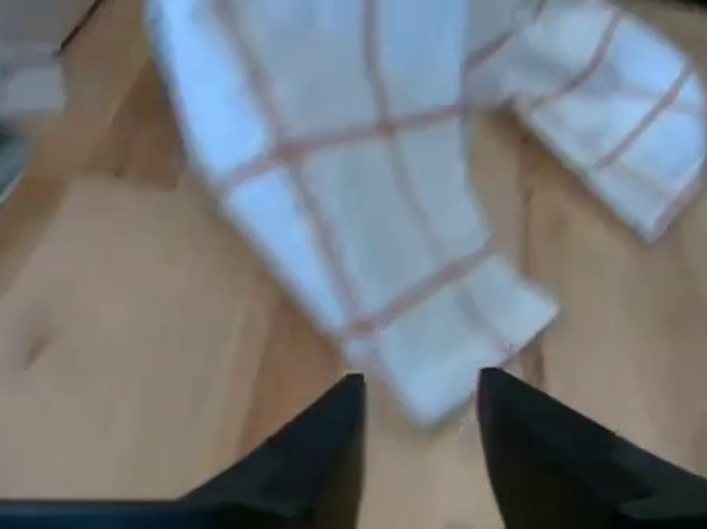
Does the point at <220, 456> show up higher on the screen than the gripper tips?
No.
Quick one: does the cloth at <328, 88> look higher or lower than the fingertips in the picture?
Higher.
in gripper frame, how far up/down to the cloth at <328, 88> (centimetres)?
6.2 cm up.
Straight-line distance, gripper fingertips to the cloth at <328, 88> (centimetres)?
13.0 cm.
